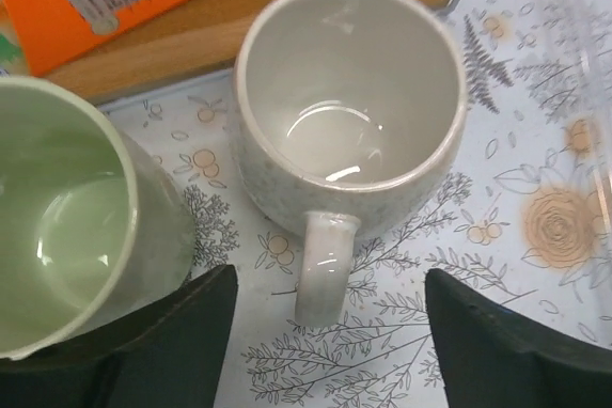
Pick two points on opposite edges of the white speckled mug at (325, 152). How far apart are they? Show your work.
Real size ≈ 7.8 cm
Edges: (234, 152), (455, 152)
Size in the image = 455 − 234 = 221 px
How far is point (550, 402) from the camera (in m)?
0.066
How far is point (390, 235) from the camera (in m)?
0.220
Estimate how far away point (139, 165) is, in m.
0.134
